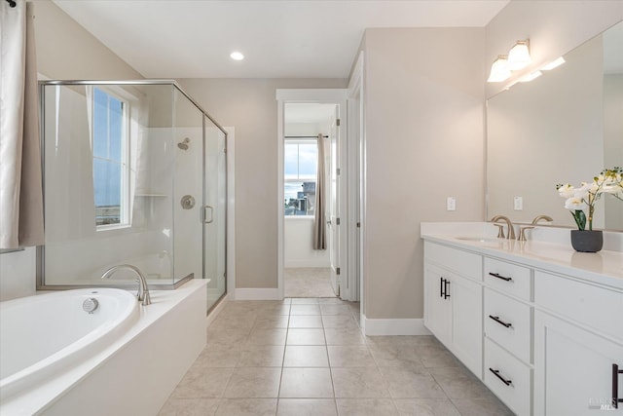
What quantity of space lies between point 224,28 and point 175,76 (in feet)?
4.08

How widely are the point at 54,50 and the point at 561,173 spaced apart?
3.57 meters

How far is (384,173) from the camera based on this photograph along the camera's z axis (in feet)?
7.92

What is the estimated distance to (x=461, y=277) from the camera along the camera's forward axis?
182 cm

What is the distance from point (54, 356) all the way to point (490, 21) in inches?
136

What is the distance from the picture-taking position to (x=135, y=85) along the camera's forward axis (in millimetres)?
2141

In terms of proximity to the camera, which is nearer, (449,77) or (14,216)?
(14,216)

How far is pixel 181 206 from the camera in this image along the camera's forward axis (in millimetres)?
2338

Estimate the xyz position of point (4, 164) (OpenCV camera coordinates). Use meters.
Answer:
(-1.71, -0.24, 1.60)

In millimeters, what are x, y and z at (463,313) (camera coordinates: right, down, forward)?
(952, 657, 1794)

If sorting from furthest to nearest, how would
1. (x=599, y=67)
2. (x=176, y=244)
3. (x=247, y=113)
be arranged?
1. (x=247, y=113)
2. (x=176, y=244)
3. (x=599, y=67)

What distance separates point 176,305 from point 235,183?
6.04 ft

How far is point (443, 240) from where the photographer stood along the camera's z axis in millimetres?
2051

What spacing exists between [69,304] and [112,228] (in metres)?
0.74

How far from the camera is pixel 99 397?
109 cm

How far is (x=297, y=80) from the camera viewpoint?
11.0 ft

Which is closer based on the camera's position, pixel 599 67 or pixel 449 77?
pixel 599 67

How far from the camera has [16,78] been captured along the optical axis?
1.63 m

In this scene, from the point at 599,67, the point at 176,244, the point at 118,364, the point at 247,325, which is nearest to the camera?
the point at 118,364

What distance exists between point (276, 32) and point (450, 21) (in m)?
1.45

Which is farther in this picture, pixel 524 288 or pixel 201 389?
pixel 201 389

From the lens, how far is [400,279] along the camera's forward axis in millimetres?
2420

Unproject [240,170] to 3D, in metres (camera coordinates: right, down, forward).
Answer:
(-0.83, -0.43, 3.38)
